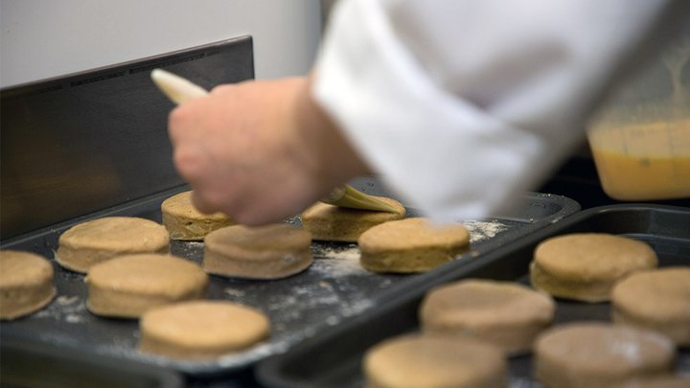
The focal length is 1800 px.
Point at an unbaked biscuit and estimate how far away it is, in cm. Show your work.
Pixel: (489, 312)
Edge pixels: (420, 307), (553, 317)
Apparent size = √((553 - 420)² + (317 - 307)²) = 133 px
Real size ≈ 7.1 cm
Depth = focal length · real size / apparent size = 1800 · 7.1 / 133 = 96.1 cm
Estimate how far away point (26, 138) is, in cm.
113.5
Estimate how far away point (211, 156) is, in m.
0.949
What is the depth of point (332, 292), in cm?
104.4
